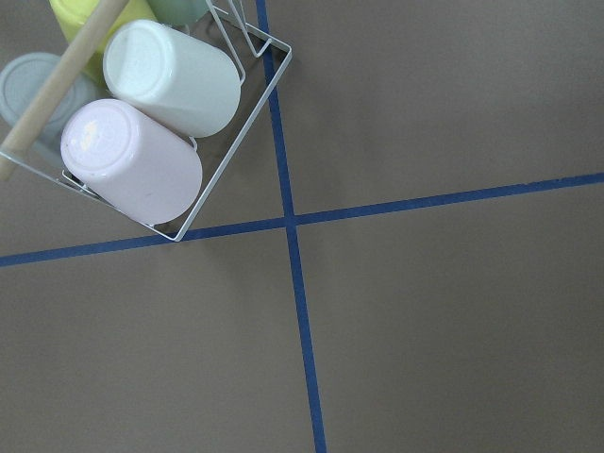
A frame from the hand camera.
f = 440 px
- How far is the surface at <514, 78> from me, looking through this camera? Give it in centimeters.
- 44.3 cm or so.
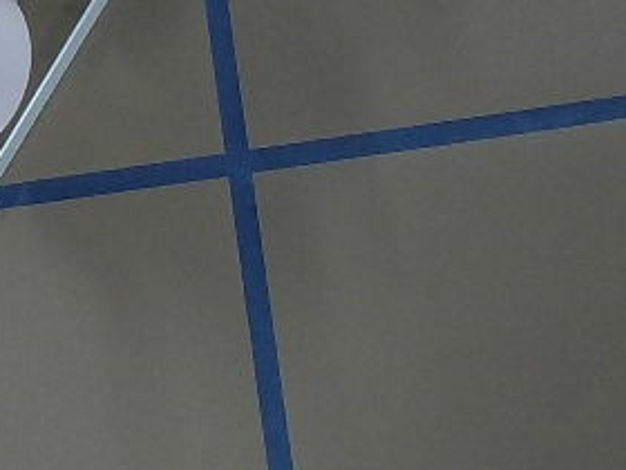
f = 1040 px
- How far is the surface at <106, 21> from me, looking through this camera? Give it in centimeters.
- 43.3 cm or so.
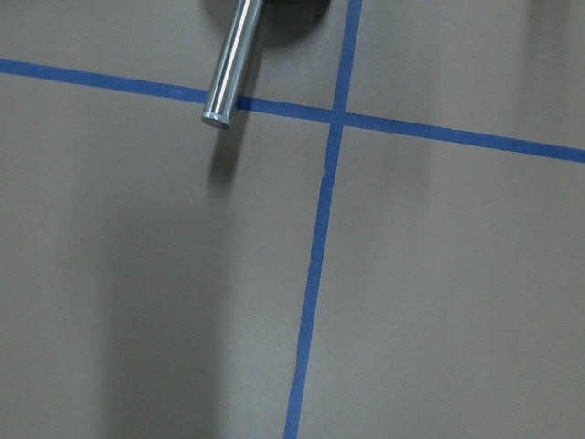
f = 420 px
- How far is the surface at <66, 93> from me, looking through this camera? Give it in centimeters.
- 30.9 cm or so.
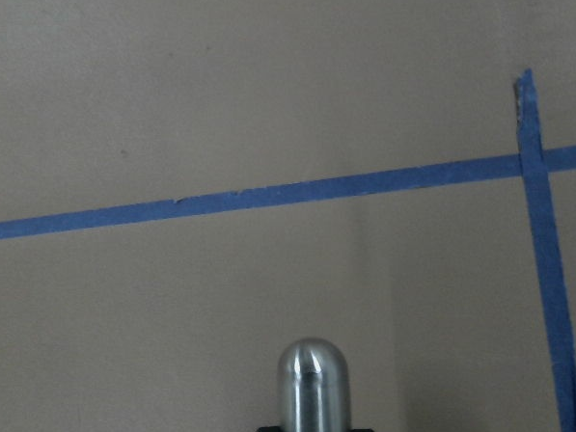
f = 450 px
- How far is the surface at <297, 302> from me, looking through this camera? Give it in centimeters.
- 21.1 cm or so.
